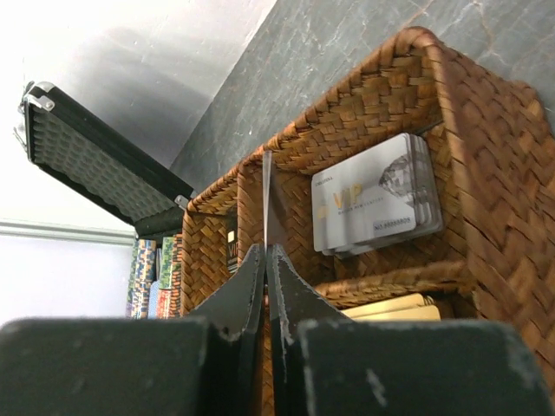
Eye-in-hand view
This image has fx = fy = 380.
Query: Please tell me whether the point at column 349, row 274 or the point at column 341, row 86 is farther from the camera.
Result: The point at column 349, row 274, it's more distant.
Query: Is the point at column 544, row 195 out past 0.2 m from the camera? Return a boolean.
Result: False
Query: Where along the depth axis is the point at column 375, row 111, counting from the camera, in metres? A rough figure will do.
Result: The point at column 375, row 111 sits about 0.20 m away.
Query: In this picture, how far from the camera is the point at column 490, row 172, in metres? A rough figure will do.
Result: Somewhere near 0.12 m.
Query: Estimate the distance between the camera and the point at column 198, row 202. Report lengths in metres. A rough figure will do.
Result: Roughly 0.32 m from the viewpoint.
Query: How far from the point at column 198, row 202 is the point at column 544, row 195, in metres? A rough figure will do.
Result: Looks like 0.24 m.
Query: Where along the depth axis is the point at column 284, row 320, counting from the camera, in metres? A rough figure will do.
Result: Approximately 0.08 m.
